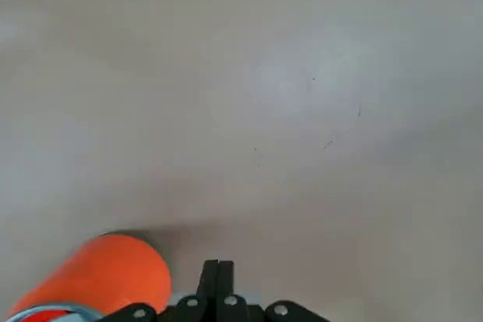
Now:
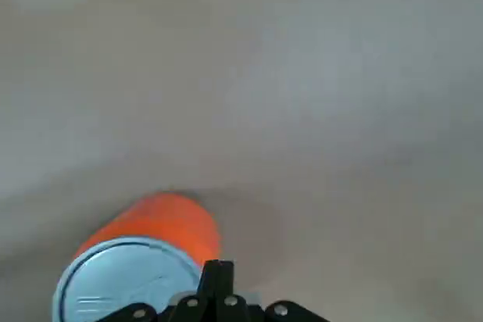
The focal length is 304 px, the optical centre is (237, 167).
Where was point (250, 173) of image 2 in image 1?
[210, 211]
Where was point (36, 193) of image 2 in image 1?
out of view
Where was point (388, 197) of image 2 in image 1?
[350, 232]
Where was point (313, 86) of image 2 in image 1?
[272, 124]
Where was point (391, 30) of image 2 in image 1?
[350, 67]
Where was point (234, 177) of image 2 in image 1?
[194, 216]
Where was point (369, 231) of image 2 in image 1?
[332, 266]
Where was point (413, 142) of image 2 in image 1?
[376, 178]
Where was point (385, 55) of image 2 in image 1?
[345, 92]
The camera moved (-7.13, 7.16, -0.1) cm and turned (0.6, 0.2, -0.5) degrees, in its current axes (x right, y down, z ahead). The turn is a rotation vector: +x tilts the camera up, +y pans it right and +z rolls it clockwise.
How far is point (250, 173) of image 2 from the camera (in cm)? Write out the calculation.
Match in image 1: (210, 211)
Lens distortion: small
Without the rotation = (210, 211) rotated by (-0.6, -0.2, 0.5) degrees = (208, 214)
Parallax in x = 208 − 250 = -42 px
Pixels from centre = 208 − 237 = -29 px
Depth = (focal length × move right − pixels from centre × move ahead) / parallax = (304 × (-7.13) − (-29) × (-0.1)) / (-42) = (-2167.52 − 2.9) / (-42) = -2170.42 / (-42) = 51.7 cm
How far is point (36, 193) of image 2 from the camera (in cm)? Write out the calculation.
Match in image 1: out of view, so can't triangulate
Depth ≈ 49.9 cm
